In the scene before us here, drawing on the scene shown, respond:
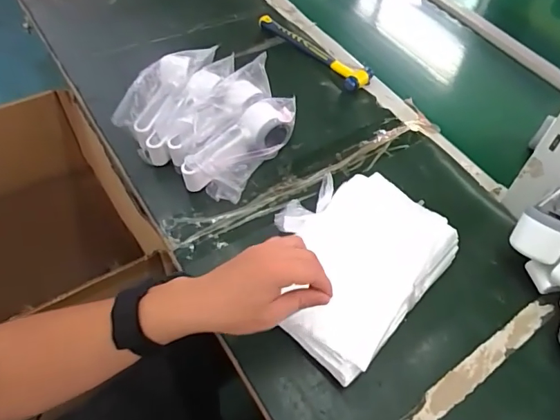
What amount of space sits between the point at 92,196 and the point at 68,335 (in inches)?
30.37

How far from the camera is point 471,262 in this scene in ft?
1.846

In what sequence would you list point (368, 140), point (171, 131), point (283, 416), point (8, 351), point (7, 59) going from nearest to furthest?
point (8, 351)
point (283, 416)
point (171, 131)
point (368, 140)
point (7, 59)

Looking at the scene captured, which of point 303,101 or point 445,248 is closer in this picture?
point 445,248

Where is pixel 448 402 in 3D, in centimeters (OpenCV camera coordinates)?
(17.7, 20.1, 46.4)

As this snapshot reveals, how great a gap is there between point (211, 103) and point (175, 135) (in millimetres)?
66

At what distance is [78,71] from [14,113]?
190mm

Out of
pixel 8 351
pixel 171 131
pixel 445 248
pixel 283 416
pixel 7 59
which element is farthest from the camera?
pixel 7 59

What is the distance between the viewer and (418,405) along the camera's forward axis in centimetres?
46.3

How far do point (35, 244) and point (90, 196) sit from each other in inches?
6.72

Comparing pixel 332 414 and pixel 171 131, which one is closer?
pixel 332 414

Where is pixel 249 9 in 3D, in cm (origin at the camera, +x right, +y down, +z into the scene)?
(-5.7, -39.5, 88.8)

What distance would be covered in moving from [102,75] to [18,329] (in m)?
0.462

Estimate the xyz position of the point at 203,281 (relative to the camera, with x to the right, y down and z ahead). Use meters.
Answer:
(-0.065, 0.063, 0.409)

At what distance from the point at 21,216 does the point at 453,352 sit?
1.008 meters

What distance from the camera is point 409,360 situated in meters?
0.498

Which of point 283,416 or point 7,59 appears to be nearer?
point 283,416

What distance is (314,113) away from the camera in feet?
2.350

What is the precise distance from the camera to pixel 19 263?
1.136 metres

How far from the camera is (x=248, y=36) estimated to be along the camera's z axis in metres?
0.841

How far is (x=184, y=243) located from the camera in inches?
22.58

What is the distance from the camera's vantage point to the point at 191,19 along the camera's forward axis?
0.857 m

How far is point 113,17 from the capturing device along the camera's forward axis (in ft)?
2.806
